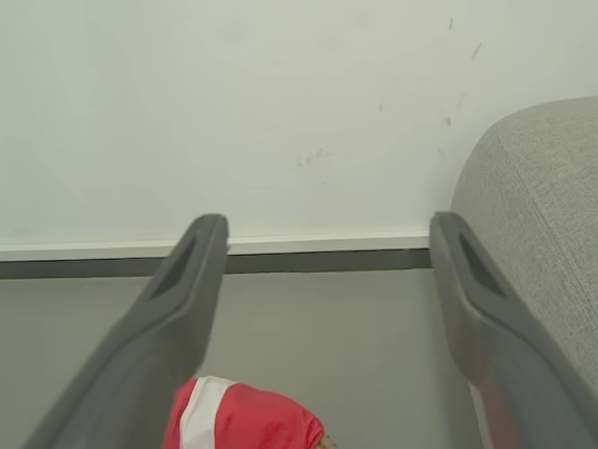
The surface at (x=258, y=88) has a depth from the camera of 672 mm.
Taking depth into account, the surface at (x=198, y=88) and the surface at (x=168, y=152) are 113 mm apart.
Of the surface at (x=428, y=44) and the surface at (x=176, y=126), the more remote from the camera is the surface at (x=176, y=126).
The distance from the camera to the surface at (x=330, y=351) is 699 mm.
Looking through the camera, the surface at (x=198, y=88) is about 684 mm away.
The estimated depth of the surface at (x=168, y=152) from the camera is 743 mm.
